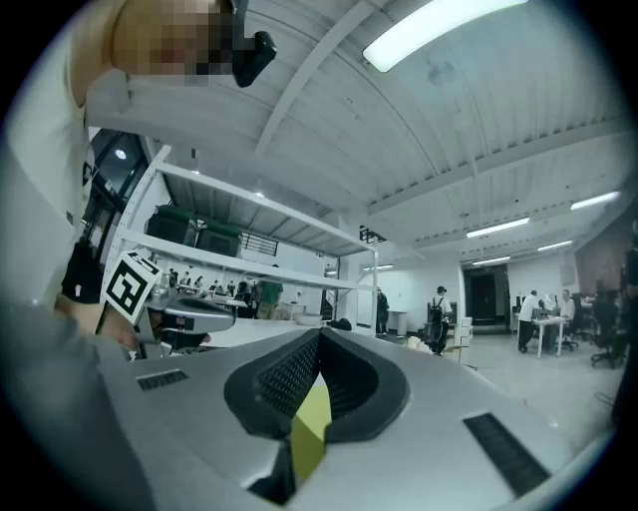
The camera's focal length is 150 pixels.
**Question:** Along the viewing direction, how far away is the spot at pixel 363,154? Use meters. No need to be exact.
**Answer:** Close to 1.55 m.

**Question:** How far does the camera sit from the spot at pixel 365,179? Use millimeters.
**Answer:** The depth is 1935 mm.

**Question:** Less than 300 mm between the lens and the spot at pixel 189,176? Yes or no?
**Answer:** no

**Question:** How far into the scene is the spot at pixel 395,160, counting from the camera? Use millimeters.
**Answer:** It's roughly 1545 mm from the lens.

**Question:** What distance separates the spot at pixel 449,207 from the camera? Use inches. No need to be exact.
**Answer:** About 83 in from the camera.

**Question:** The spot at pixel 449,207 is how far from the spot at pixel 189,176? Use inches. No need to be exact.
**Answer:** ~132 in

